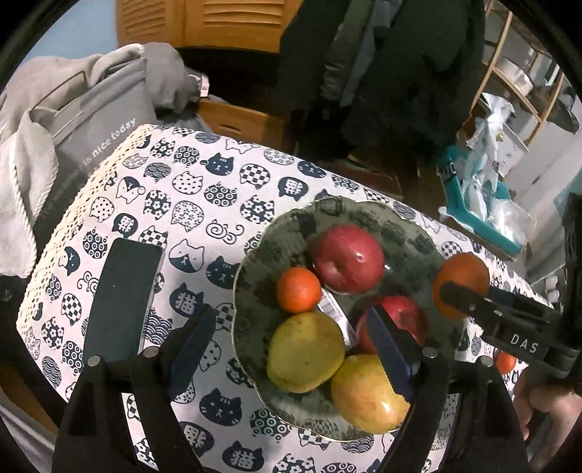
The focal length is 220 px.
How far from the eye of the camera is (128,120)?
0.264 meters

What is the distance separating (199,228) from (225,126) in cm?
59.8

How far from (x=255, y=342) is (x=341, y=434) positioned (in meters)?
0.142

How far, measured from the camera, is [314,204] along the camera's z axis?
0.270m

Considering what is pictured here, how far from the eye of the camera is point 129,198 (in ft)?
0.786

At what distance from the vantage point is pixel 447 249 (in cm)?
27.7

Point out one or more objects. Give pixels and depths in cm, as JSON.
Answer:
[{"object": "dark phone", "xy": [124, 302], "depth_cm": 18.4}]

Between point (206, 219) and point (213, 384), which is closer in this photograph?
point (213, 384)

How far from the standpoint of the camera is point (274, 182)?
0.931ft

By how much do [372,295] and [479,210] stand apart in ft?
1.505

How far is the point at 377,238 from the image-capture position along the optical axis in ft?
0.909

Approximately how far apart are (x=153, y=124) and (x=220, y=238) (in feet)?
0.852

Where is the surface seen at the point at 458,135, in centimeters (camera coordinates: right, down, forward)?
(55.8, -36.4, 51.1)

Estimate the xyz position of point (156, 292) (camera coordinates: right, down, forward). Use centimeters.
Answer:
(-14.4, 5.1, 20.9)

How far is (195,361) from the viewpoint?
8.2 centimetres

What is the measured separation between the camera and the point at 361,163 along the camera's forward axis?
2.431 ft

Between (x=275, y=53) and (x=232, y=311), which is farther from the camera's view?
(x=275, y=53)
